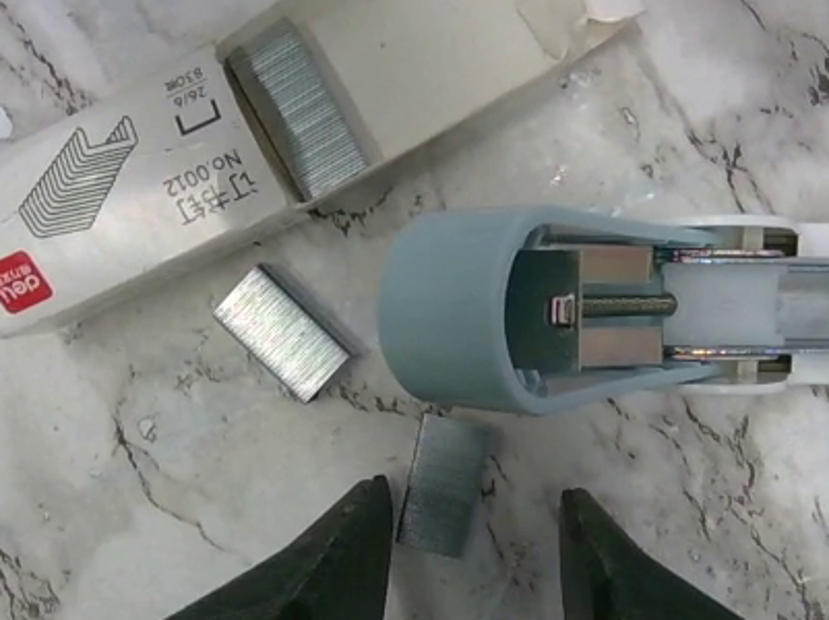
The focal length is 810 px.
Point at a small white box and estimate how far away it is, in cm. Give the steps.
Location: (466, 3)
Edges: (238, 31), (330, 193)
Size in the image = sqrt((330 - 238)^2 + (193 - 31)^2) = 186 px
Physical size: about 3.1 cm
Distance = focal length * physical size / size in the image = 810 * 3.1 / 186 = 13.5 cm
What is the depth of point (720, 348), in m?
0.127
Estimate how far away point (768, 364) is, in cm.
13.1
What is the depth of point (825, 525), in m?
0.150
